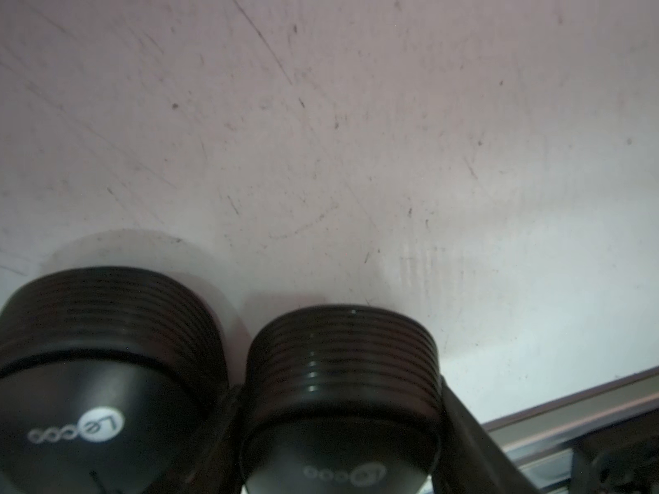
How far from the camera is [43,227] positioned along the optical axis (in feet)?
0.281

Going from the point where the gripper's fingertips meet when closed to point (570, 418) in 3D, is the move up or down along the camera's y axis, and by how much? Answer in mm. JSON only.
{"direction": "down", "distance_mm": 38}

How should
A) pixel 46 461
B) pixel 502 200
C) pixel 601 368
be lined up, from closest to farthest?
pixel 46 461, pixel 502 200, pixel 601 368

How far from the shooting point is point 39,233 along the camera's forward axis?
0.086m

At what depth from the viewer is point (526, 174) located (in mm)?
107

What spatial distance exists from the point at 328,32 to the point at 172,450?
0.129 m

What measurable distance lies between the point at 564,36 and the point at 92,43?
0.497 ft

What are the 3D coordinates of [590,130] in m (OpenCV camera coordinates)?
(0.103, -0.043, 0.106)

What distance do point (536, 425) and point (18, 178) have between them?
0.238 metres

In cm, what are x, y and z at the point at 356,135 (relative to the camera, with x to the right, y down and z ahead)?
(0.9, -3.6, 9.4)

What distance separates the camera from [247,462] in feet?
0.250

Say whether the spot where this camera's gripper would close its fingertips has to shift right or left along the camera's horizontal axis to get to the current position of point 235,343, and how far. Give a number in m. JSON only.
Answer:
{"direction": "left", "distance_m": 0.038}

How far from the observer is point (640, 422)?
0.502ft

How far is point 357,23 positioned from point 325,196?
0.168 feet

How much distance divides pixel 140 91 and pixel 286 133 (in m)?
0.042

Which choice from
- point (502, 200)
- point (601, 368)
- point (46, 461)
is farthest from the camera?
point (601, 368)

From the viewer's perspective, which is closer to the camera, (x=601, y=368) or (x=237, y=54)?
(x=237, y=54)

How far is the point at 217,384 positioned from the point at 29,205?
7.6cm

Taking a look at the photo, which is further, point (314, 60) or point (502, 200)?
point (502, 200)

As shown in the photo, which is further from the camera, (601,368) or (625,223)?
(601,368)

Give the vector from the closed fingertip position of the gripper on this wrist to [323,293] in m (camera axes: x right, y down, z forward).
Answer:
(-0.004, -0.032, 0.012)

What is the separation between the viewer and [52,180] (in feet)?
0.271

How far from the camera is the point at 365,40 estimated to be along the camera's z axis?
0.087 m

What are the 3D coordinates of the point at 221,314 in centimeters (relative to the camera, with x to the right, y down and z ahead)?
(-4.0, 2.3, 10.3)

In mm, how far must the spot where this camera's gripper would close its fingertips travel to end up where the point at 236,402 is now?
32

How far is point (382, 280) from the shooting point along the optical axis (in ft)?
0.360

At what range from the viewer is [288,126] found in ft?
0.293
